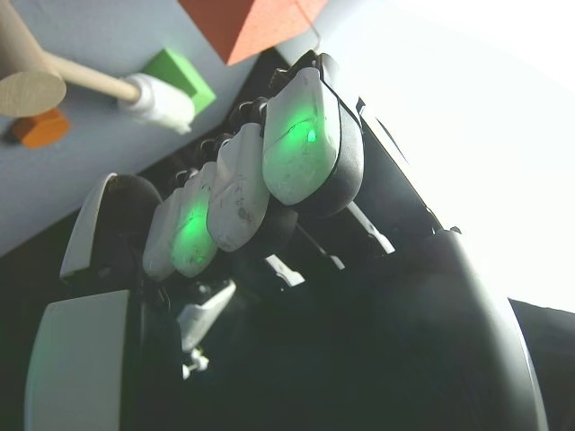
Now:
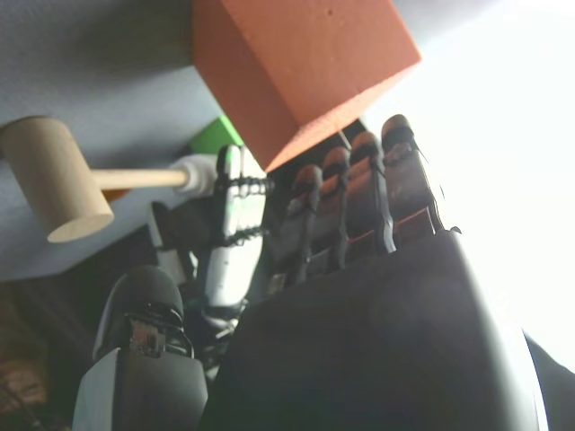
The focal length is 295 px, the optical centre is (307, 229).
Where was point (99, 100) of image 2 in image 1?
out of view
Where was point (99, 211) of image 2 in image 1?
[49, 71]
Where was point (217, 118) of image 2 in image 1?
[163, 50]
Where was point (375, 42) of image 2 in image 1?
out of view
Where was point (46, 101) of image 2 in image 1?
out of view
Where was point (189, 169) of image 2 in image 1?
[140, 83]
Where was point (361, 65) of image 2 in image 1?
out of view
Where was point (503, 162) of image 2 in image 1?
[438, 113]
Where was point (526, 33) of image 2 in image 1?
out of view
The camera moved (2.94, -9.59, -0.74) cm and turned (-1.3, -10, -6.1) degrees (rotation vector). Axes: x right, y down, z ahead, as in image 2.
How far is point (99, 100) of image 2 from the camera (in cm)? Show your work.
In image 1: out of view, so can't triangulate
Estimated depth ≈ 20.9 cm
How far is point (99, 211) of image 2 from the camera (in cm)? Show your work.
In image 1: (49, 71)
Lens distortion: too large to triangulate
Estimated depth ≈ 19.0 cm
